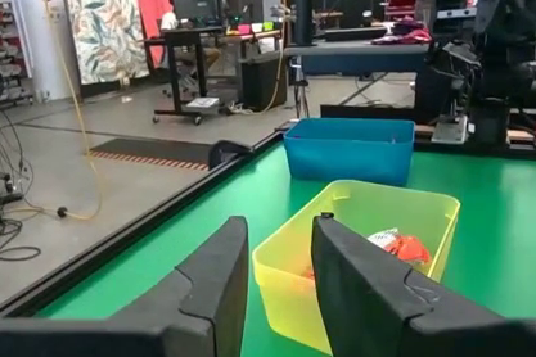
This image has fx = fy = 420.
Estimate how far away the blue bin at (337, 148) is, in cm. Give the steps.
Real size ≈ 17.5 cm
Edges: (285, 146), (412, 154)
Apparent size = √((412 - 285)² + (154 - 146)²) = 127 px
Distance = focal length · real size / apparent size = 420 · 17.5 / 127 = 57.9 cm
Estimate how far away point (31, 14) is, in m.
4.93
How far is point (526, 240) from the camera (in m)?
0.43
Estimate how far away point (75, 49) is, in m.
5.19
